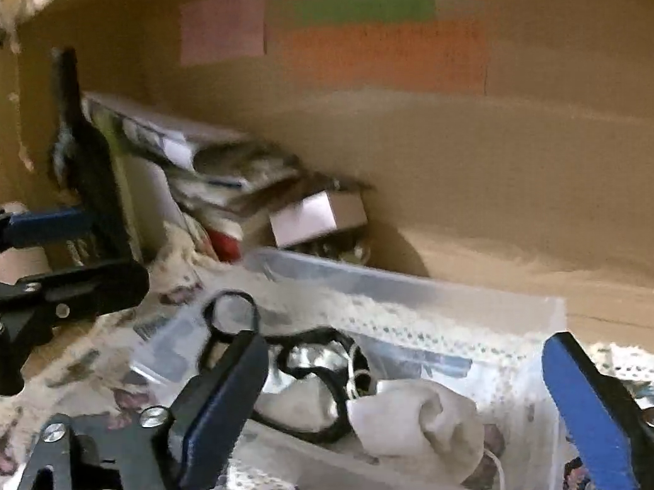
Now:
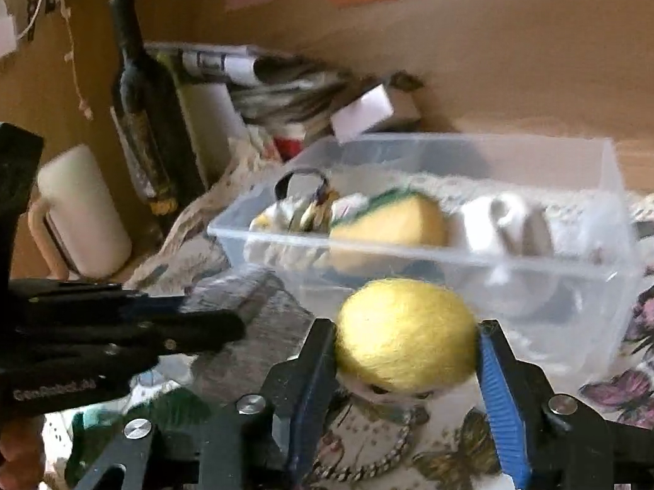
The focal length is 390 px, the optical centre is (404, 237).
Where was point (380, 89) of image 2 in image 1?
[324, 197]
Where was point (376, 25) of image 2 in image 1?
[331, 114]
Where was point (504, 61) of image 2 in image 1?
[464, 175]
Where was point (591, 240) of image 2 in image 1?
[527, 391]
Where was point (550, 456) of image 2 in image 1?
on the gripper
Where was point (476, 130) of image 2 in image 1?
[424, 241]
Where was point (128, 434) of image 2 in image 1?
on the gripper
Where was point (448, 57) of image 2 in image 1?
[403, 162]
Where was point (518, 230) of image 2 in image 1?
[444, 431]
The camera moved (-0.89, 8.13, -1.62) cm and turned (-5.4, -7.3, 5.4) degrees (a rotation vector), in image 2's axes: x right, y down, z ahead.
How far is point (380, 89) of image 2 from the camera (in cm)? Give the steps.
In image 1: (324, 197)
Lens distortion: too large to triangulate
Estimated depth ~ 36.6 cm
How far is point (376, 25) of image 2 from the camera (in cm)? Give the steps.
In image 1: (331, 114)
Lens distortion: too large to triangulate
Estimated depth ~ 39.2 cm
